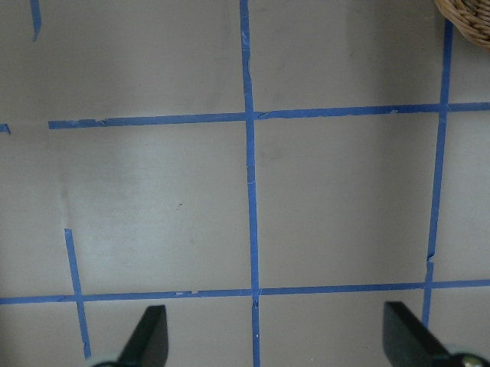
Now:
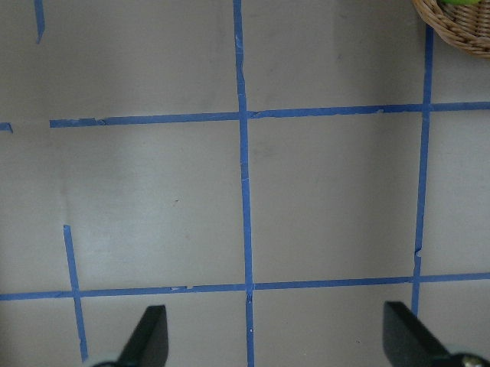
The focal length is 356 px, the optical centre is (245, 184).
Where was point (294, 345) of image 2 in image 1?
[301, 350]
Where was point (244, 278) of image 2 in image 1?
[250, 283]
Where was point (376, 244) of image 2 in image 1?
[387, 249]
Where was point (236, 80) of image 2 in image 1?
[243, 79]
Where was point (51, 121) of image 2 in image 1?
[50, 123]
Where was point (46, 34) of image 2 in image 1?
[43, 31]
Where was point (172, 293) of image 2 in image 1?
[176, 298]
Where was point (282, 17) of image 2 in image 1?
[292, 11]
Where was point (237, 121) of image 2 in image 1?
[243, 122]
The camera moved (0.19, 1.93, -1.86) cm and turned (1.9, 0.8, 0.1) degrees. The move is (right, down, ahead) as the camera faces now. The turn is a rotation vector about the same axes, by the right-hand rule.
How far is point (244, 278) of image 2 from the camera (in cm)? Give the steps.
Match in image 1: (250, 283)
Lens distortion: small
Without the rotation = (250, 283) rotated by (-1.9, -0.8, -0.1) degrees = (245, 296)
Parallax in y = 296 - 278 = 18 px
Pixels from centre = 296 - 184 = 112 px
Depth = (focal length * move down - pixels from centre * move ahead) / parallax = (356 * 1.93 - 112 * (-1.86)) / 18 = (687.08 - (-208.32)) / 18 = 895.4 / 18 = 49.7 cm
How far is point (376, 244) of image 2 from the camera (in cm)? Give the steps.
Match in image 1: (387, 249)
Lens distortion: small
Without the rotation = (387, 249) rotated by (-1.9, -0.8, -0.1) degrees = (382, 261)
Parallax in y = 261 - 244 = 17 px
Pixels from centre = 261 - 184 = 77 px
Depth = (focal length * move down - pixels from centre * move ahead) / parallax = (356 * 1.93 - 77 * (-1.86)) / 17 = (687.08 - (-143.22)) / 17 = 830.3 / 17 = 48.8 cm
